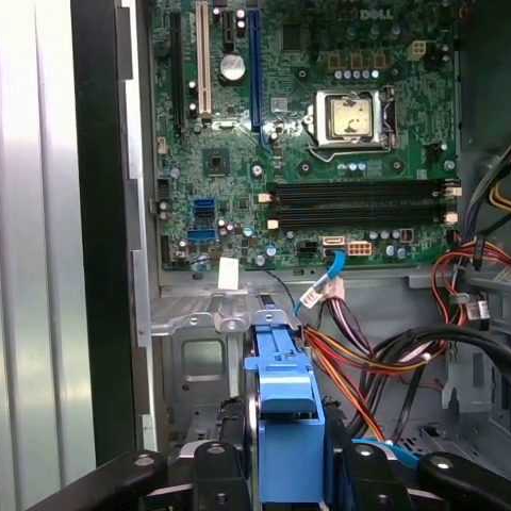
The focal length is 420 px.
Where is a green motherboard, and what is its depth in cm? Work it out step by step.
Location: (305, 112)
Edge pixels: (156, 136), (456, 128)
Size in the image = sqrt((456 - 156)**2 + (136 - 128)**2) = 300 px
True size ~ 24.7 cm
Distance from the camera = focal length * true size / size in the image = 420 * 24.7 / 300 = 34.6 cm
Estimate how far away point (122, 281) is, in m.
0.188
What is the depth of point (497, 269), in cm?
31.6
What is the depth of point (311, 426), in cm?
13.0
